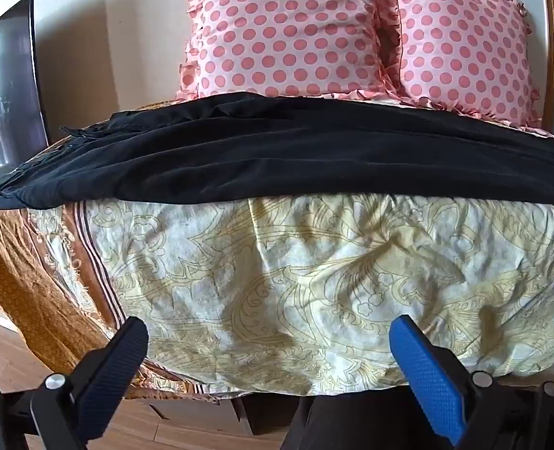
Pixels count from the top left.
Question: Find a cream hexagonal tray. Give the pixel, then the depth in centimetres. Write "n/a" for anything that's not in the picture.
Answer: n/a

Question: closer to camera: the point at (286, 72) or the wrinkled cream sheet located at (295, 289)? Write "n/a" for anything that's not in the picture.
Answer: the wrinkled cream sheet located at (295, 289)

